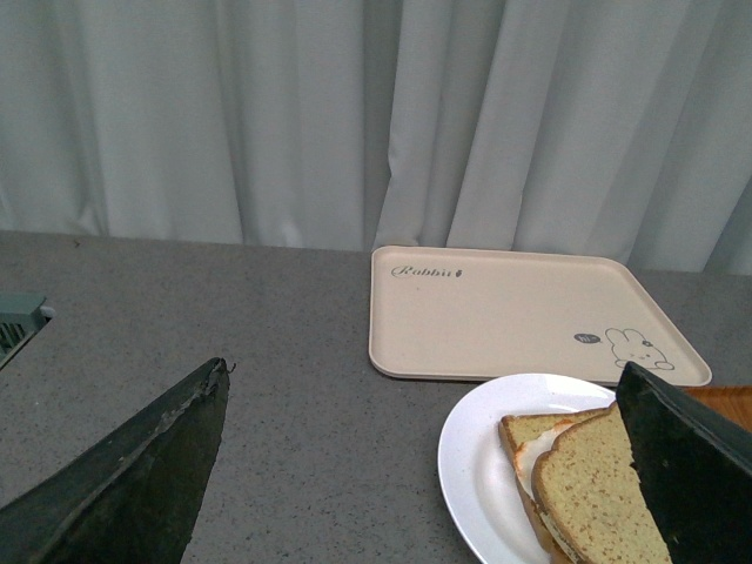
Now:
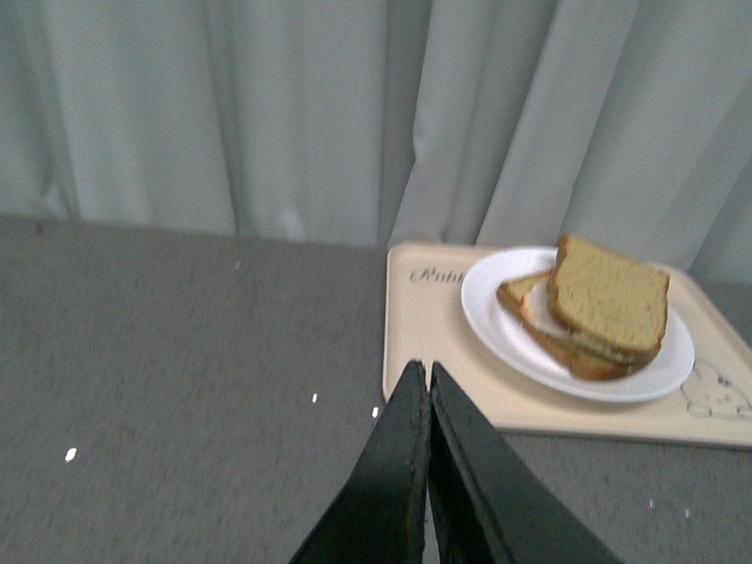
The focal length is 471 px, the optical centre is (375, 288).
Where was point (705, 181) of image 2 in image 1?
[630, 185]
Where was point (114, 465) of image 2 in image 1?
hidden
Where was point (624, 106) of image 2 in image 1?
[556, 127]
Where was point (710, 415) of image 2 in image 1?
hidden
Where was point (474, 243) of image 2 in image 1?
[444, 245]
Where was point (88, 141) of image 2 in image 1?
[120, 168]
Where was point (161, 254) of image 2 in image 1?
[181, 260]
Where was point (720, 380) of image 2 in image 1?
[644, 342]
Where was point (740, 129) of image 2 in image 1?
[651, 143]
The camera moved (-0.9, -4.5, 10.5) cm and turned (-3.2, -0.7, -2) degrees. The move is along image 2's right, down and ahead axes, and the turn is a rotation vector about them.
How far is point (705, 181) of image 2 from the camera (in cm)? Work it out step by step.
Match in image 1: (630, 185)
Lens distortion: small
Corrected for the turn = (630, 185) rotated by (3.2, 0.7, 2) degrees = (645, 166)
Parallax in x = 645 - 705 = -60 px
Pixels from centre = 645 - 375 = 270 px
Depth = (focal length · move right - pixels from centre · move ahead) / parallax = (471 · (-0.9) - 270 · 10.5) / (-60) = (-423.9 - 2835) / (-60) = -3258.9 / (-60) = 54.3 cm
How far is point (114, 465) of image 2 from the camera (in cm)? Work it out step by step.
Match in image 1: hidden, so can't triangulate
Depth by eye ≈ 33.6 cm
